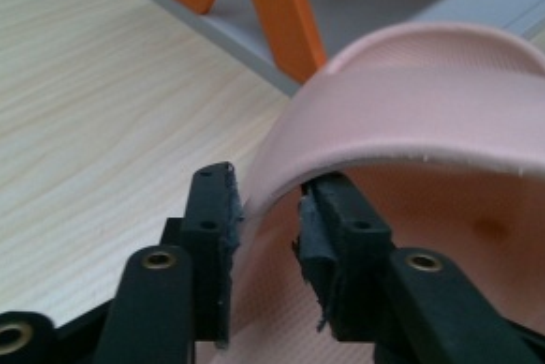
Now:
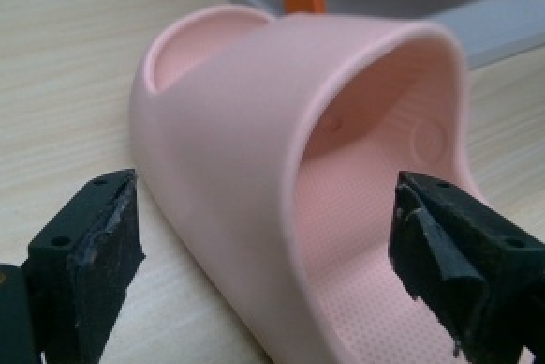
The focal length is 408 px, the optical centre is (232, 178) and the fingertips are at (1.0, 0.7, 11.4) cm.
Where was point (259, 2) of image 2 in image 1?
[228, 29]
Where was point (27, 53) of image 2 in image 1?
out of view
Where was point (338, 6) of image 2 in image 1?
[325, 17]
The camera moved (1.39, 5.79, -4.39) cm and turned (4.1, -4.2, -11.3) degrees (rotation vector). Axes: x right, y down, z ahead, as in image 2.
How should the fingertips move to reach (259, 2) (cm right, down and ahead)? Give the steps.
Match in image 1: (228, 29)
Lens distortion: small
Corrected for the turn = (228, 29) rotated by (-4.1, 4.2, 11.3) degrees = (283, 66)
Shift in y = 66 − 2 = 64 px
Pixels from centre = 66 − 178 = -112 px
Depth = (focal length × move down − pixels from centre × move ahead) / shift = (408 × 5.79 − (-112) × (-4.39)) / 64 = (2362.32 − 491.68) / 64 = 1870.64 / 64 = 29.2 cm
Right of the camera = (x − centre x) × depth / focal length = (259 − 232) × 29.2 / 408 = 1.9 cm
Down from the camera = (y − centre y) × depth / focal length = (2 − 178) × 29.2 / 408 = -12.6 cm
Offset = (right, down, depth) − fingertips = (1.9, -12.6, 29.2) − (1.0, 0.7, 11.4) = (0.9, -13.3, 17.8) cm
Is that point where the fingertips would close? no
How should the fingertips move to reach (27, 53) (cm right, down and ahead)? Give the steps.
Match in image 1: out of view, so can't triangulate
Depth by eye ≈ 25.7 cm
Right of the camera = (x − centre x) × depth / focal length = (27 − 232) × 25.7 / 408 = -12.9 cm
Down from the camera = (y − centre y) × depth / focal length = (53 − 178) × 25.7 / 408 = -7.9 cm
Offset = (right, down, depth) − fingertips = (-12.9, -7.9, 25.7) − (1.0, 0.7, 11.4) = (-13.9, -8.6, 14.3) cm
Is that point where the fingertips would close? no
